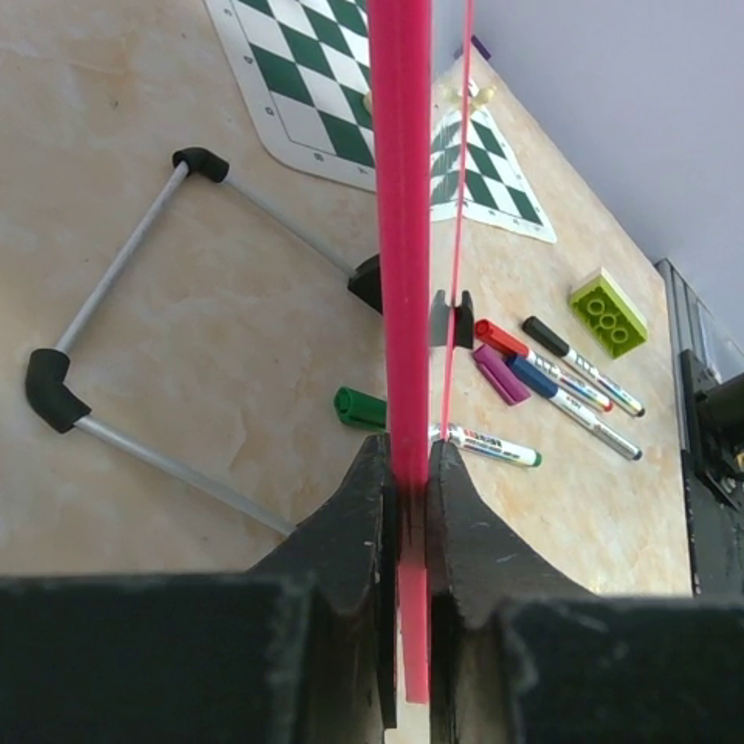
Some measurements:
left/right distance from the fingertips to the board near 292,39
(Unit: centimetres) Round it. Left by 8cm
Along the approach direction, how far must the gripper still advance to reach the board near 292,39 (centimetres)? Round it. 36cm
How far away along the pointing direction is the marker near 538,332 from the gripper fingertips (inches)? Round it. 9in
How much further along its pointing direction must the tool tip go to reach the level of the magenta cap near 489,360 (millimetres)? 179mm
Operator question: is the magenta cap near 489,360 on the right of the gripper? Yes
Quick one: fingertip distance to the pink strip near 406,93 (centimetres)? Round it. 9cm
